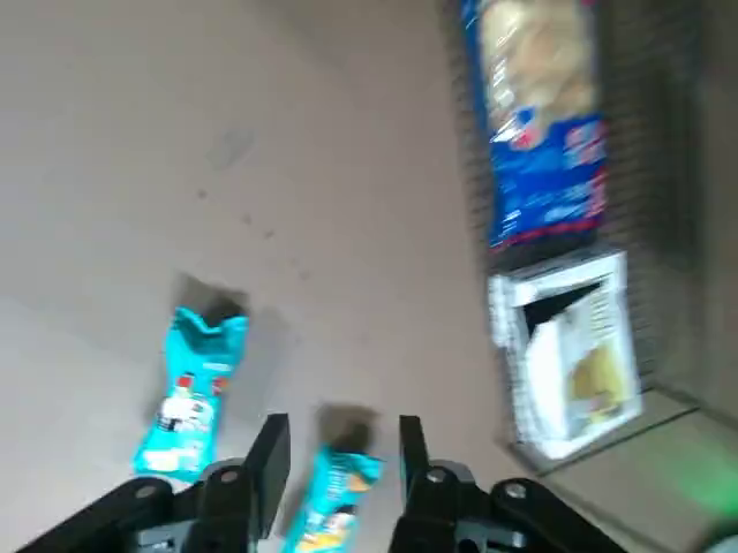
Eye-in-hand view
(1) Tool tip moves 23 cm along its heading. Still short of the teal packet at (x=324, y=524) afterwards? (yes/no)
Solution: No
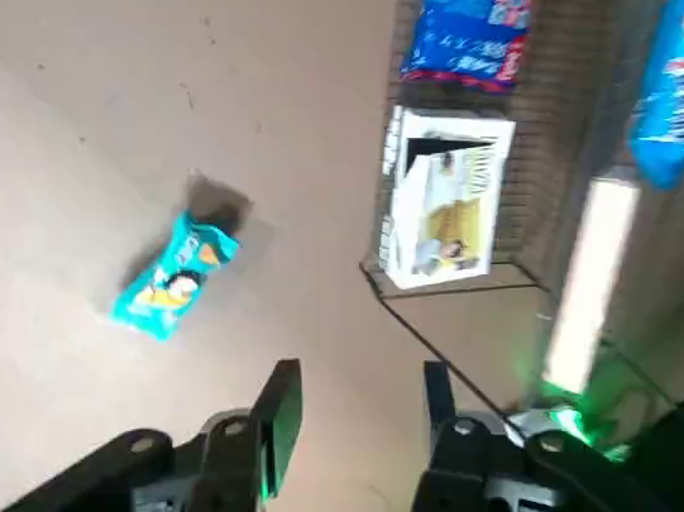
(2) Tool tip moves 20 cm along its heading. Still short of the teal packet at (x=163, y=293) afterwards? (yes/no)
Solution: Yes
